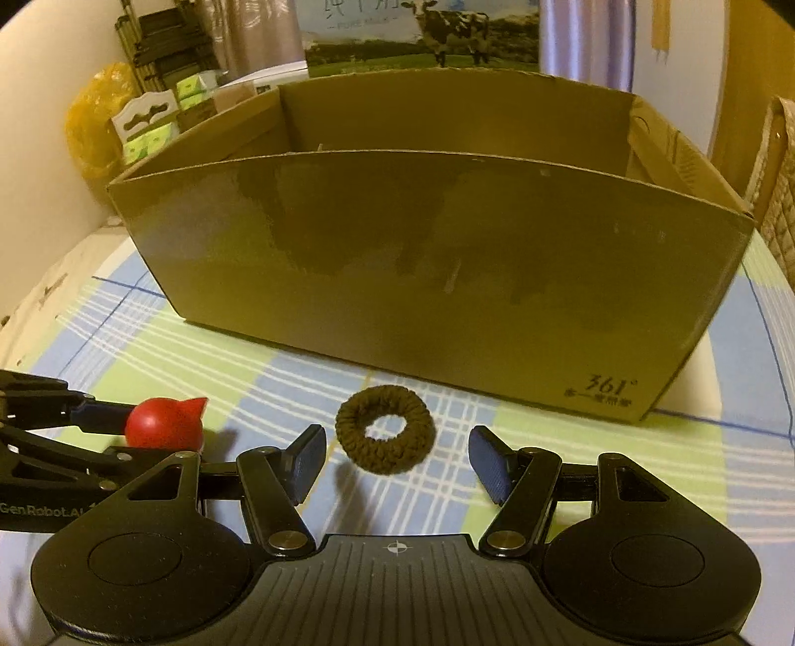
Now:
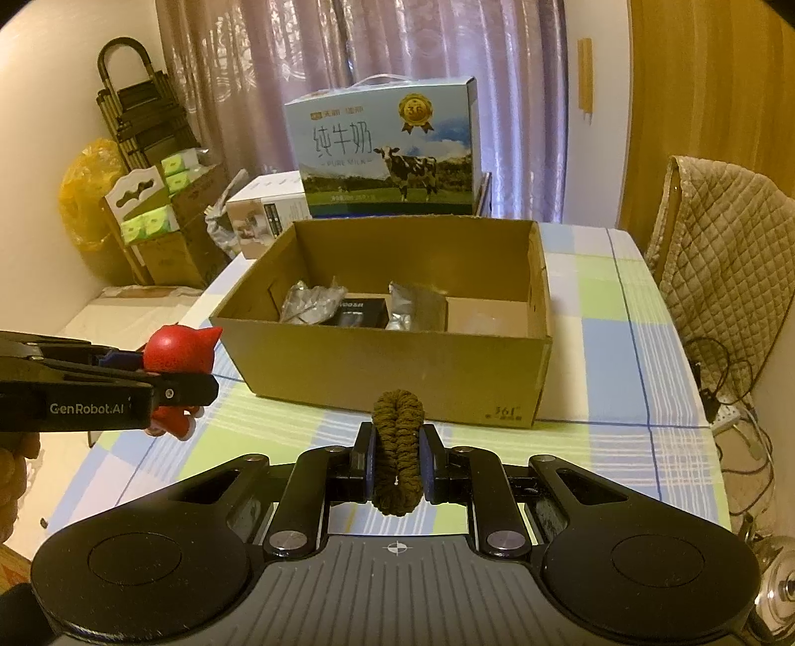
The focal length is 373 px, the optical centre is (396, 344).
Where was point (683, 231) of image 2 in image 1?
[785, 189]
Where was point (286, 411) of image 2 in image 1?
[217, 348]
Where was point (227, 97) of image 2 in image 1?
[256, 22]
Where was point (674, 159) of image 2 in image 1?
[777, 100]
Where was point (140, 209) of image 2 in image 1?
[145, 130]
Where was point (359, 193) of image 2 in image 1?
[378, 62]
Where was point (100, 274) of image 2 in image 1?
[105, 202]
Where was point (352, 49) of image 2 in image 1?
out of view
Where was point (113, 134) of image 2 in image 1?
[129, 59]
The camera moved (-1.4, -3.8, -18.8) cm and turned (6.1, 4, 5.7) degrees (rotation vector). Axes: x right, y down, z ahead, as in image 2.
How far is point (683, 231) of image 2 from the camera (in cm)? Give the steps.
Match in image 1: (785, 189)
Lens distortion: too large to triangulate
Depth ≈ 51.6 cm
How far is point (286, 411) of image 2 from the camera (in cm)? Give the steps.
Match in image 1: (217, 348)
Lens distortion: too large to triangulate
Depth ≈ 42.4 cm
